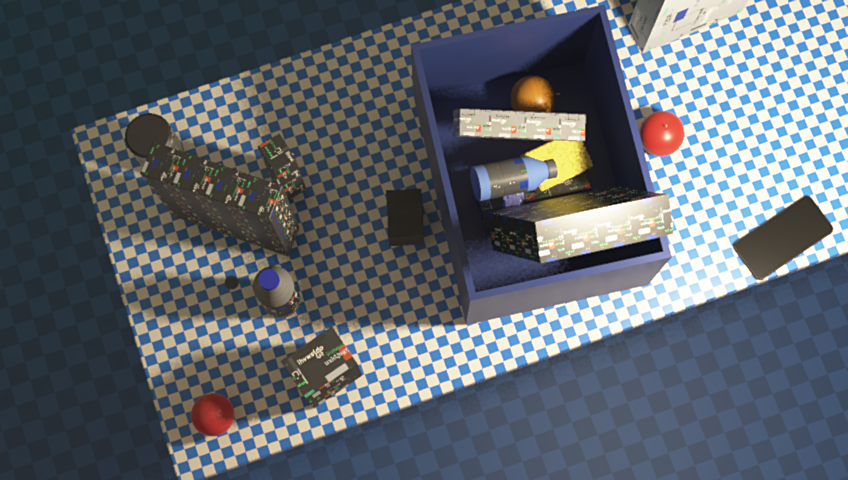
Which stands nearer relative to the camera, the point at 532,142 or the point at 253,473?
the point at 532,142

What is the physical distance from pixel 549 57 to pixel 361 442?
3.888 feet

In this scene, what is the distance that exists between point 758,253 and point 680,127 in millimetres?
239

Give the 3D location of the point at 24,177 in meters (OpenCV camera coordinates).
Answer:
(-0.943, -0.148, 3.160)

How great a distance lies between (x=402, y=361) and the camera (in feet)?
6.975

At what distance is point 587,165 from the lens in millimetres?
2091

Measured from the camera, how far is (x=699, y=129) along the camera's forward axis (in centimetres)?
220.9

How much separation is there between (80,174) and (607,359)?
1.307m

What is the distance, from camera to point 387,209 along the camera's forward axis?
211.2 cm

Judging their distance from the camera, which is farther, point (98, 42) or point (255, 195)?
point (98, 42)

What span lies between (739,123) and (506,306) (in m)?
0.520

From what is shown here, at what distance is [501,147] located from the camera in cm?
220.0

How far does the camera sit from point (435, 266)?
2.160m

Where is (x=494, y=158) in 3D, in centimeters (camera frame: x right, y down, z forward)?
(11.6, -13.4, 219.6)

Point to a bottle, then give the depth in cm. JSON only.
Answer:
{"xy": [511, 176], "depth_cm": 198.4}

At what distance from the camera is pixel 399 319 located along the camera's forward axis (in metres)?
2.141

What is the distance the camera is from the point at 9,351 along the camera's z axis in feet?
10.068

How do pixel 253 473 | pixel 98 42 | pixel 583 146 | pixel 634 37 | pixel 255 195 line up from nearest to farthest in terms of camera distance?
pixel 255 195 < pixel 583 146 < pixel 634 37 < pixel 253 473 < pixel 98 42
